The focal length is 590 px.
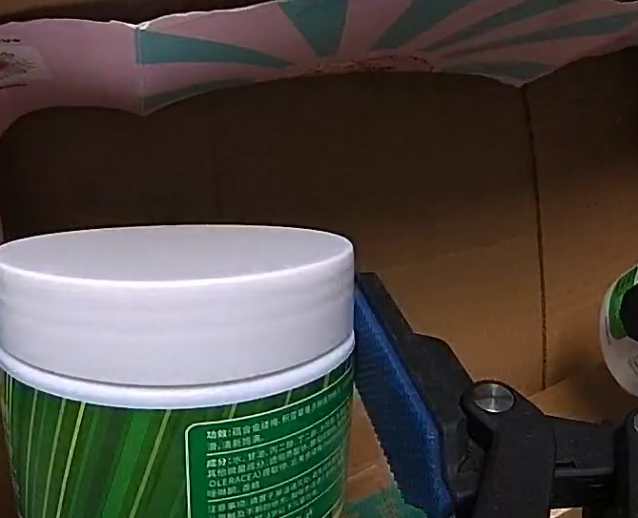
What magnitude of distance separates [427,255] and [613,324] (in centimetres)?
7.6

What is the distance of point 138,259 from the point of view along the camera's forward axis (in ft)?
0.302

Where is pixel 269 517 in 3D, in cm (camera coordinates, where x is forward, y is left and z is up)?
(8.8, 0.6, -4.2)

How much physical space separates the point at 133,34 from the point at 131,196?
85mm

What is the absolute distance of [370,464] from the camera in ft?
0.720

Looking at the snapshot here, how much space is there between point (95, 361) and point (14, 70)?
0.088 metres

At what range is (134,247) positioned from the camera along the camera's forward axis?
103mm

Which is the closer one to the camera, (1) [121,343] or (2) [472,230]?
(1) [121,343]

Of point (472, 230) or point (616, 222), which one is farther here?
point (616, 222)

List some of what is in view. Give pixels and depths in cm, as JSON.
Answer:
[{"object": "white lid", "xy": [174, 325], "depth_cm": 7.7}, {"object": "open cardboard box", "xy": [540, 156], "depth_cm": 23.2}]

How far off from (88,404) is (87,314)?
13 millimetres

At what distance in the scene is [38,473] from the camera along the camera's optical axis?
0.084m

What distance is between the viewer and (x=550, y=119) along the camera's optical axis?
23.1 centimetres

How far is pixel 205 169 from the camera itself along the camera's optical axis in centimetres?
19.0

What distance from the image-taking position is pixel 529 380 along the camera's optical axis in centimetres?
24.6

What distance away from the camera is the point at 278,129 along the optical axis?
0.196m

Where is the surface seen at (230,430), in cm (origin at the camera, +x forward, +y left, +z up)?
(8.2, 1.2, -2.5)

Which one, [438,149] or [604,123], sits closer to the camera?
[438,149]
